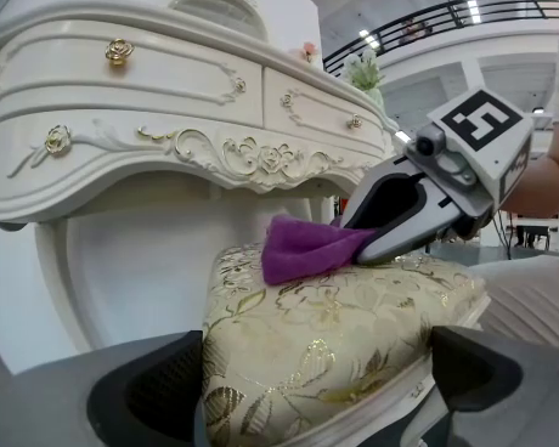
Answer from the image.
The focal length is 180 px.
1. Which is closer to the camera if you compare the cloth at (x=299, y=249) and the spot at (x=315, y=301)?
the spot at (x=315, y=301)
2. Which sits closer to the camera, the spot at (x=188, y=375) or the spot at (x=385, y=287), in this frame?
the spot at (x=188, y=375)
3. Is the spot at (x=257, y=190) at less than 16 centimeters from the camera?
nope
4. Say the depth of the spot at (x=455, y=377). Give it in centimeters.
roughly 4.5 centimeters
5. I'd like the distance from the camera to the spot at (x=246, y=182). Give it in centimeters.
roughly 25.6 centimeters
